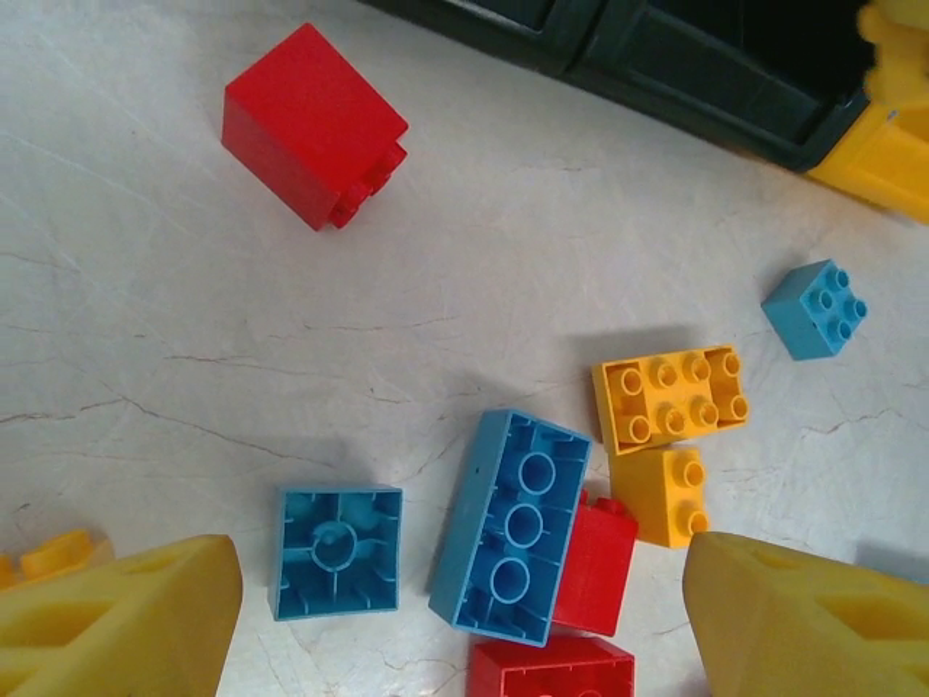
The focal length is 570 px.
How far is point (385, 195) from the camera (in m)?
0.189
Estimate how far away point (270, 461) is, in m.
0.165
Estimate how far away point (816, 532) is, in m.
0.251
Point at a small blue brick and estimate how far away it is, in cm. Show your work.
Position in the image: (340, 533)
Edge pixels: (336, 488), (336, 614)
Span in pixels = 614 - 488 = 126 px
Physical span: about 3.2 cm
Distance from the camera = focal length * physical span / span in pixels = 570 * 3.2 / 126 = 14.5 cm
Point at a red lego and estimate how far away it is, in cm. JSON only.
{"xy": [311, 129], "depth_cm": 15.0}
